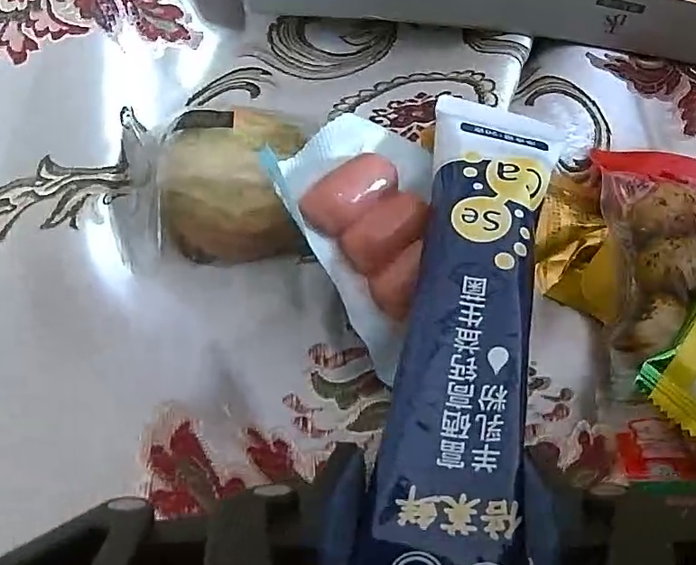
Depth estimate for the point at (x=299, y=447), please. 17.0cm
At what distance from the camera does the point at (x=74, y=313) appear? 17.2cm
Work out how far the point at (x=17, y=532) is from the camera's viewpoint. 12.5cm
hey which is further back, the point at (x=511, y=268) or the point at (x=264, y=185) the point at (x=264, y=185)
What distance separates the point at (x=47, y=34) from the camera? 23.4cm
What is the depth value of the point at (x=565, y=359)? 20.4cm
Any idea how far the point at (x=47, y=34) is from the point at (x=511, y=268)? 19.9cm
